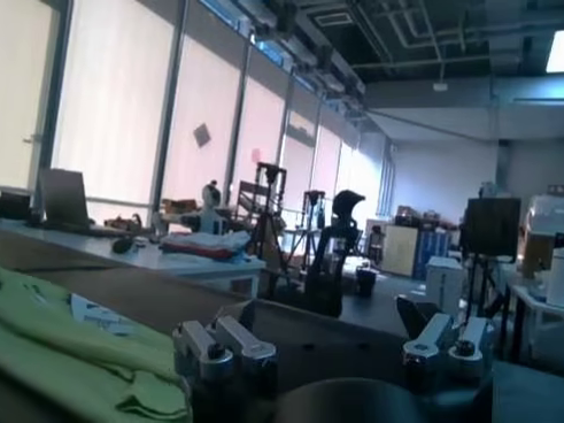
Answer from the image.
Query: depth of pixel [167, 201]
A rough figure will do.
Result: Somewhere near 180in.
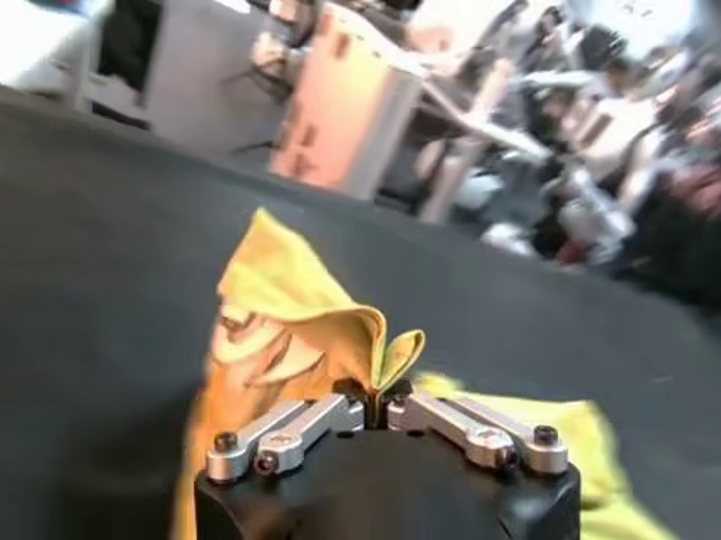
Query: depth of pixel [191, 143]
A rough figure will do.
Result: Somewhere near 93in.
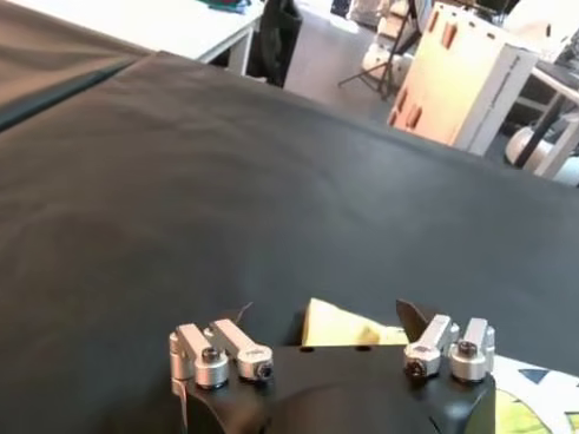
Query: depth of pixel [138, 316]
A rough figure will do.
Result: Somewhere near 8in.
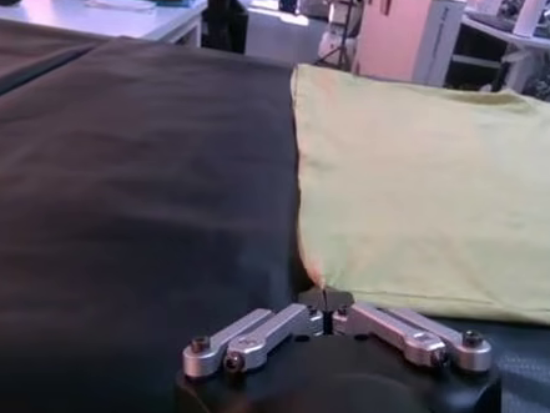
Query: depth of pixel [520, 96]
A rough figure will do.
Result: Somewhere near 24in.
